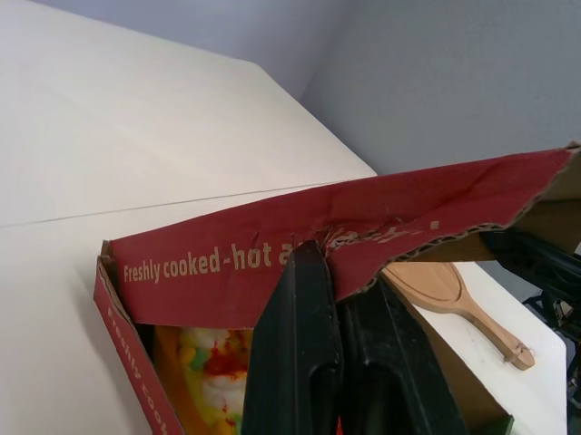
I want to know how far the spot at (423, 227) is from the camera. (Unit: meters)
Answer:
0.074 meters
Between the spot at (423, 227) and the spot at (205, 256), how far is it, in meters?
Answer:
0.085 meters
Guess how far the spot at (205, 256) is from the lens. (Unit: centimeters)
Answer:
13.4 centimeters
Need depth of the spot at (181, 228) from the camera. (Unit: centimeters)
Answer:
14.4 centimeters
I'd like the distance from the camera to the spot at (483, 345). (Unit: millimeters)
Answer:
426 millimeters
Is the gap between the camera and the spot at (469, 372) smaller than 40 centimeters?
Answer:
yes
